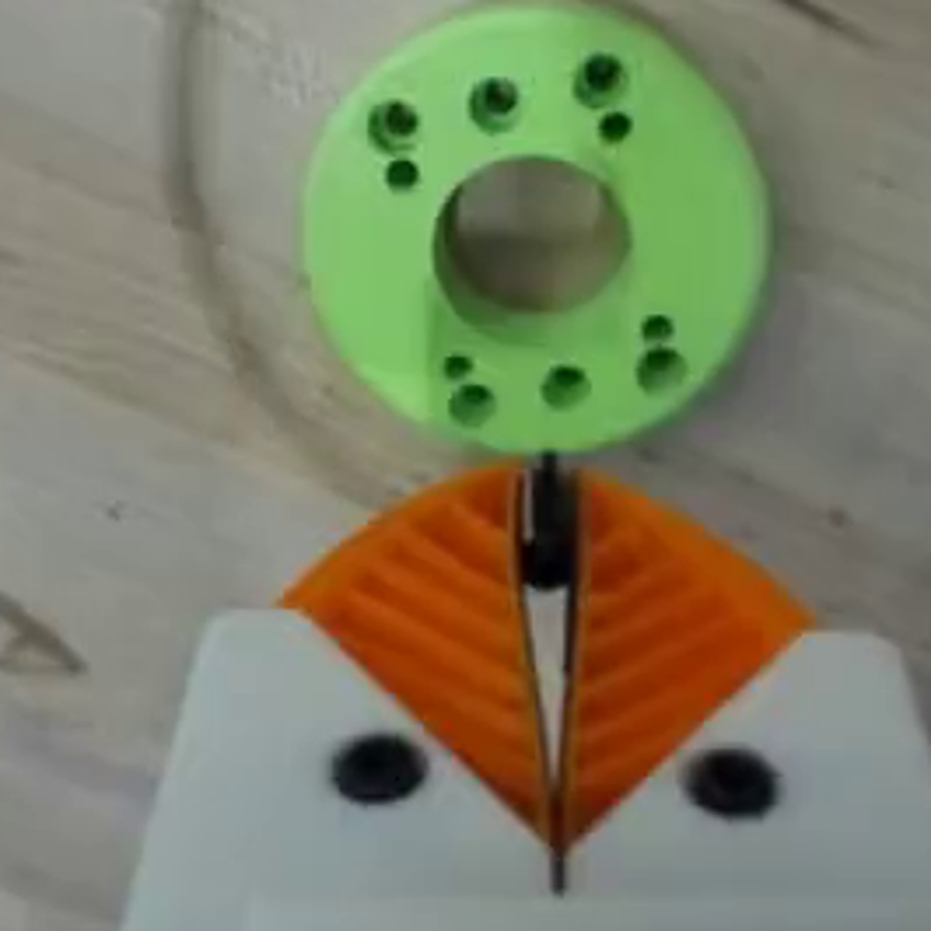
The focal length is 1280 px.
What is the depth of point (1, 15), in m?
0.248
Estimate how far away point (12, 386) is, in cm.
28.5
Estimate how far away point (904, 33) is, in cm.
23.8
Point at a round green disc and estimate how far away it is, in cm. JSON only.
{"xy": [533, 75], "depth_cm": 22.6}
